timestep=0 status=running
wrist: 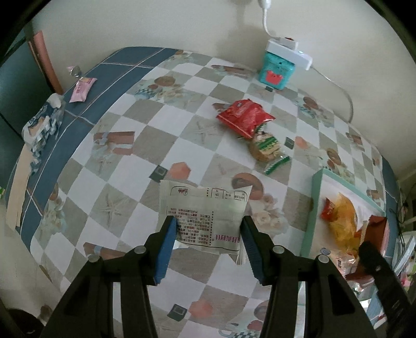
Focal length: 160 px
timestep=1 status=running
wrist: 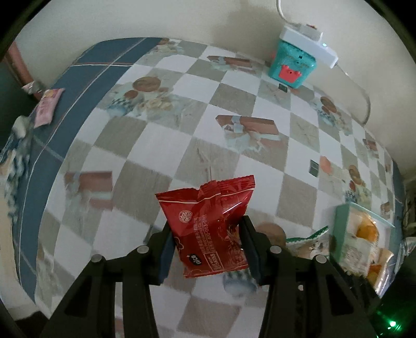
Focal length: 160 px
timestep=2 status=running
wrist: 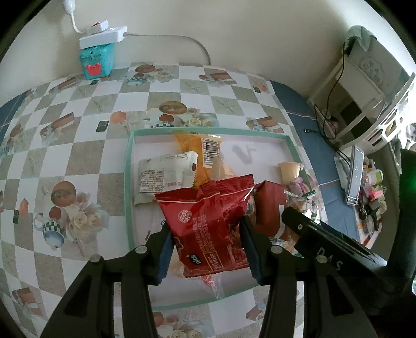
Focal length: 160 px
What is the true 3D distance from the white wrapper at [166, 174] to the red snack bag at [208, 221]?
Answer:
0.093 meters.
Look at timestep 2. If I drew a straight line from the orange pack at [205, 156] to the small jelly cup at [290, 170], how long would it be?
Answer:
0.151 meters.
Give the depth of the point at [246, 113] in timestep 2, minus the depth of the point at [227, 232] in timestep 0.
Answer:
0.207 meters.
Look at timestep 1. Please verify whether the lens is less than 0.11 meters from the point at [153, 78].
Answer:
Nope.
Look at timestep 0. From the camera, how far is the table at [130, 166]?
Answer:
0.227 meters.
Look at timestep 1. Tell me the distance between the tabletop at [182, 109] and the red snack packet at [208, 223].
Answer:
0.175 meters.
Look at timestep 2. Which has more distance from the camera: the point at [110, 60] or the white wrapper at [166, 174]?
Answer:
The point at [110, 60].
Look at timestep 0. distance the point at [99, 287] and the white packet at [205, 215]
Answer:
0.087 meters.
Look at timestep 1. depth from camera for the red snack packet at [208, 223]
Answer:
0.091 meters.
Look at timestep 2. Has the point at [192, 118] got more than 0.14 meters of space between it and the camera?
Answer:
Yep.
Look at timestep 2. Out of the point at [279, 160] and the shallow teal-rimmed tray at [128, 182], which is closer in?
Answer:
The shallow teal-rimmed tray at [128, 182].
